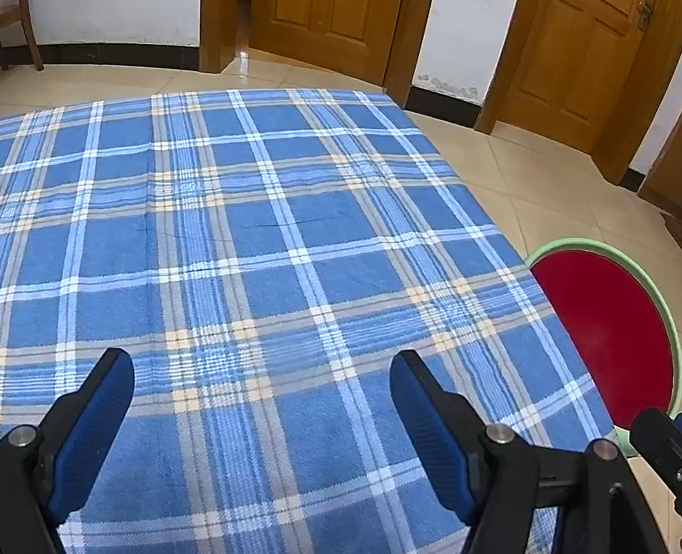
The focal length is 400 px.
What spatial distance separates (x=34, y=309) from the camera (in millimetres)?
191

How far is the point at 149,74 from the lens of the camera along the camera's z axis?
1.56m

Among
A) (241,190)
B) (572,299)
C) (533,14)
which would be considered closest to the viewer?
(241,190)

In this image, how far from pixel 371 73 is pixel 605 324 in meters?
1.75

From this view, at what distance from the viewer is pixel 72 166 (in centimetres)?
27.7

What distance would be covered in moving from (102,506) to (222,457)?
0.213 ft

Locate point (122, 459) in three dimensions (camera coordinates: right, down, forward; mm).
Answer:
(-101, 92, 158)

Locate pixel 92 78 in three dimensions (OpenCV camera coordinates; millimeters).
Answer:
(-1176, -972, 1482)

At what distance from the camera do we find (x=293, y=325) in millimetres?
231

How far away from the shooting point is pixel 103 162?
288 millimetres

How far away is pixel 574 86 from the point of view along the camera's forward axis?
1.70m

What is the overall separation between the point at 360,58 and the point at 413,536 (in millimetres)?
2007

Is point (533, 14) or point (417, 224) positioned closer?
point (417, 224)

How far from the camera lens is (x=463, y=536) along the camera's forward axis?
0.17 metres

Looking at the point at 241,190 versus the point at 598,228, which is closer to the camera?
the point at 241,190

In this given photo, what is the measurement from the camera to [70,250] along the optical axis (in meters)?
0.23

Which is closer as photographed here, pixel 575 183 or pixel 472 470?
pixel 472 470

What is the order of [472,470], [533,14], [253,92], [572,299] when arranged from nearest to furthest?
[472,470]
[253,92]
[572,299]
[533,14]

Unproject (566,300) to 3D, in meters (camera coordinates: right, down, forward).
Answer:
(0.291, 0.034, 0.452)

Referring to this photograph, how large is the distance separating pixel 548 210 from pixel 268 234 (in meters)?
1.50

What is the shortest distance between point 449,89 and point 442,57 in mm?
162

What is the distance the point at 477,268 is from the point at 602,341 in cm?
30.6

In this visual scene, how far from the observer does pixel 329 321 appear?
23.8 centimetres
